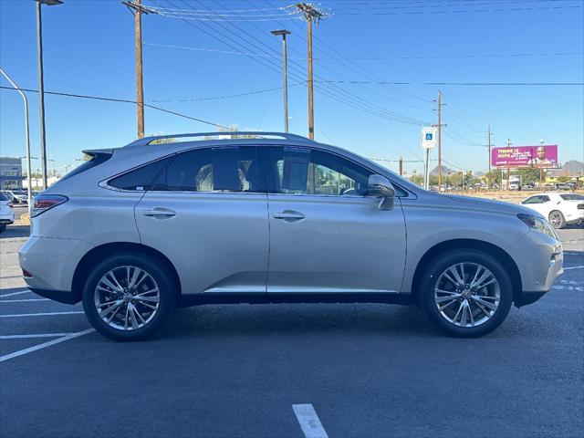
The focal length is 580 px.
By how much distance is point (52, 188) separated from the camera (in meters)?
5.36

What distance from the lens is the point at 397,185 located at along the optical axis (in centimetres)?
545

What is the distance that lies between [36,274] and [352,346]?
9.75ft

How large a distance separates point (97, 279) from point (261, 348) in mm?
1616

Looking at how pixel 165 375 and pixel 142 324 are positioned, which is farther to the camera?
pixel 142 324

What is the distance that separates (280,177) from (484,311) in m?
2.28

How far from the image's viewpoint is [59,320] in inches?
252

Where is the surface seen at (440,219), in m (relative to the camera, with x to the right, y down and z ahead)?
(1.36, 0.00, 5.31)

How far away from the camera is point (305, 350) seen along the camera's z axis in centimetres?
513

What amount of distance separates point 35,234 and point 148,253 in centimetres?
106

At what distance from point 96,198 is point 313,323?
2.55 meters

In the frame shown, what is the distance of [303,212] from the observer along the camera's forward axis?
17.3ft

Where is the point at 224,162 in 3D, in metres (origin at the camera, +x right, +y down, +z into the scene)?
(-0.65, -0.53, 5.50)

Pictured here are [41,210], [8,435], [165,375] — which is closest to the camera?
[8,435]

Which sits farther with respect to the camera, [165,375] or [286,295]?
[286,295]

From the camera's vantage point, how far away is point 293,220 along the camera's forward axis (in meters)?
5.25

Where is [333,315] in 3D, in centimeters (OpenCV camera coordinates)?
(47, 109, 655)

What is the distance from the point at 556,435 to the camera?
344 cm

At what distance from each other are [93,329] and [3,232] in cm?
1785

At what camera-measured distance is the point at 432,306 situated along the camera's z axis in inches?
211

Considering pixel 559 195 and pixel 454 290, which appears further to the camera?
pixel 559 195

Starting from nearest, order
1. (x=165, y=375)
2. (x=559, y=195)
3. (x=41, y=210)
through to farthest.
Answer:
(x=165, y=375) → (x=41, y=210) → (x=559, y=195)

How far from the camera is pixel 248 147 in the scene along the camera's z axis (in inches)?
219
